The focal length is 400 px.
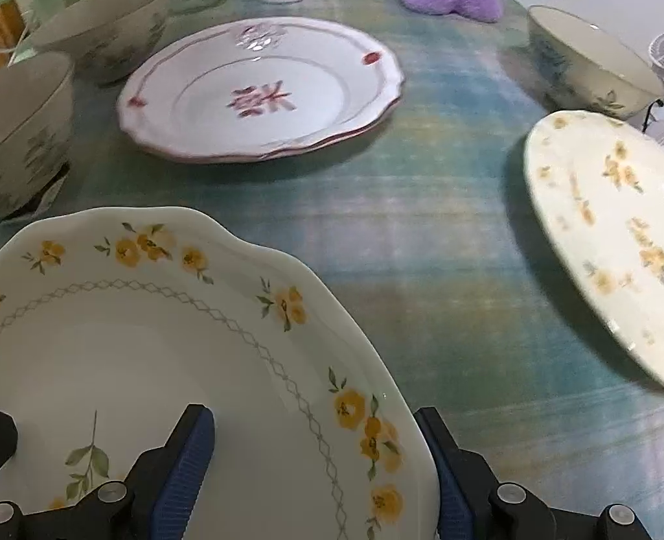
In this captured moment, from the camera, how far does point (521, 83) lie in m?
0.293

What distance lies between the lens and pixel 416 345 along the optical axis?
0.166 metres

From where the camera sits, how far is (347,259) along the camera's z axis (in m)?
0.187

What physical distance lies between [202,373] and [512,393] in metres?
0.127

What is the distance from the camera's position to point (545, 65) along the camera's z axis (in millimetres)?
242

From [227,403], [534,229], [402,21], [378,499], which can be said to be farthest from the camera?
[402,21]

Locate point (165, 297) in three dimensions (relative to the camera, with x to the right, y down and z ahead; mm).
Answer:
(-57, 9, 128)

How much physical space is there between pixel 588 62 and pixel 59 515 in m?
0.336

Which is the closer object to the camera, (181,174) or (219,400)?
(219,400)

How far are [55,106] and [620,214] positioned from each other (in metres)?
0.336

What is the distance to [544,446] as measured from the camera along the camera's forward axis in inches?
5.60

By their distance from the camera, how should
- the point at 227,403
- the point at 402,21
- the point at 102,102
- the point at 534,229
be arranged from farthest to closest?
the point at 402,21 > the point at 102,102 > the point at 534,229 > the point at 227,403

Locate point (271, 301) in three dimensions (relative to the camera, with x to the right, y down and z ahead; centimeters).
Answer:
(-1.8, 0.9, 11.6)

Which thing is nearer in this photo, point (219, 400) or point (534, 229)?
point (219, 400)

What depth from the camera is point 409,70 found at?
0.933 ft

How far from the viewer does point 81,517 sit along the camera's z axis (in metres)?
0.055

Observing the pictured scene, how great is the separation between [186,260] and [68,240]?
2.01 inches

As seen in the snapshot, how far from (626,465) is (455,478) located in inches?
5.30

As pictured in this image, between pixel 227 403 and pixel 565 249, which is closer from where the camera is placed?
pixel 227 403

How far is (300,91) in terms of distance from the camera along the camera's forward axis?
250 millimetres

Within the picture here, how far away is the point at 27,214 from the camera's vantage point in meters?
0.198

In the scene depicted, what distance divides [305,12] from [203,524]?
16.58 inches

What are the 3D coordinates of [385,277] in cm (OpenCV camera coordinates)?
(2.5, 0.3, 18.2)
